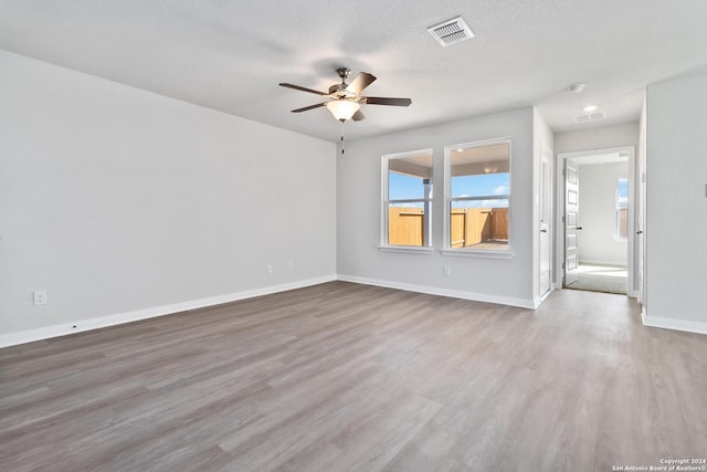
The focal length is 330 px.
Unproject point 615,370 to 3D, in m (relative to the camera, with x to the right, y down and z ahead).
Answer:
(2.00, 1.03, 2.55)

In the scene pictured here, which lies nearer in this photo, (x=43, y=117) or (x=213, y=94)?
(x=43, y=117)

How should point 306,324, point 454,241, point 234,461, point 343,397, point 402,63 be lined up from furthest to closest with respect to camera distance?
point 454,241 → point 306,324 → point 402,63 → point 343,397 → point 234,461

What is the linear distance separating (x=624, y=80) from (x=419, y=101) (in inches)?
83.7

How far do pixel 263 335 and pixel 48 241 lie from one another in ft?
7.45

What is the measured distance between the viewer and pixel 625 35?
265cm

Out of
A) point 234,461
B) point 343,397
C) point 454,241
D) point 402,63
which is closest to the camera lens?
point 234,461

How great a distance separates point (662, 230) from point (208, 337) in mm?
4870

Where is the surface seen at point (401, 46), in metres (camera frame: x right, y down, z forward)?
(0.41, -1.61, 2.85)

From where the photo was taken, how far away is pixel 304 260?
590cm

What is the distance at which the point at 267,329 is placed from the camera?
354 cm

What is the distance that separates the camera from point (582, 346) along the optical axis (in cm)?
306

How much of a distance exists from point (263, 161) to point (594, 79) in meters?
4.30

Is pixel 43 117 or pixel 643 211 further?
pixel 643 211

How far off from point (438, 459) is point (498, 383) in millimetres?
988

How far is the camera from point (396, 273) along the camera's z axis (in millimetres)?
5738

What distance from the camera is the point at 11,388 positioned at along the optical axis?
2.28 m

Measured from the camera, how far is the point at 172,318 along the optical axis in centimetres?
392

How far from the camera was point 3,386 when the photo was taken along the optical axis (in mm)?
2307

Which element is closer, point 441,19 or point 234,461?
point 234,461

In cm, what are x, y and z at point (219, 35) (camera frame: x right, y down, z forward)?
(-109, -162, 271)

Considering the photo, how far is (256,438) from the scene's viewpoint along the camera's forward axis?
1.76m

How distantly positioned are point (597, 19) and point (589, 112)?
2543 mm
